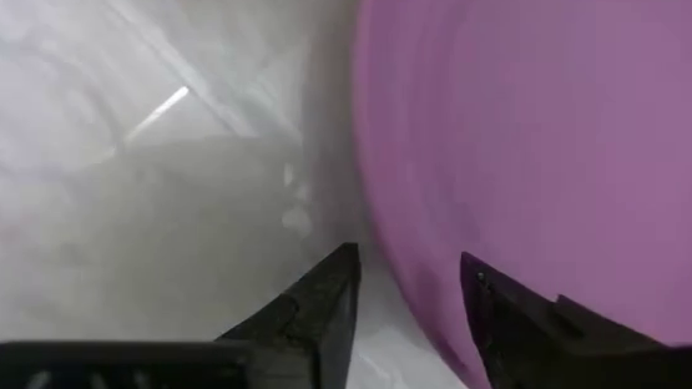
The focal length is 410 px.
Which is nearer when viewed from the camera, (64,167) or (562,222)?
(64,167)

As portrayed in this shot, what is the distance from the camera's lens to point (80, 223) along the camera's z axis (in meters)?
0.086

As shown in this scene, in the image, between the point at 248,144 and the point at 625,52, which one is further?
the point at 625,52

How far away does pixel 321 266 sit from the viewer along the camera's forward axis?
9.1cm

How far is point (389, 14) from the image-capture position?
0.102 meters

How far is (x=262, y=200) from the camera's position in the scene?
0.094 metres

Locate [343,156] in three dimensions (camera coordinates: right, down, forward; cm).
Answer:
(0.0, -0.9, 9.9)

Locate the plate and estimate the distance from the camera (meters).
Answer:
(561, 125), 0.127 meters

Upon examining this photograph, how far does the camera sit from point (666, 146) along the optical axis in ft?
0.450

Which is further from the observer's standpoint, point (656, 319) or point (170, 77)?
point (656, 319)

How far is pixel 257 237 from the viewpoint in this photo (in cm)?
9.4

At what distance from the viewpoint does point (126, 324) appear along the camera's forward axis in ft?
0.292

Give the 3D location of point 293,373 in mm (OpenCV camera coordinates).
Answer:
(-7, 23, 52)

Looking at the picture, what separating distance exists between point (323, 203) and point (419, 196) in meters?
0.028

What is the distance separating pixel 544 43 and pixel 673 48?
5.5cm

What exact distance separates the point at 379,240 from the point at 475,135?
0.046 metres

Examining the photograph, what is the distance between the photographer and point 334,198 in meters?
0.098

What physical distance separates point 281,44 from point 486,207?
7.6cm
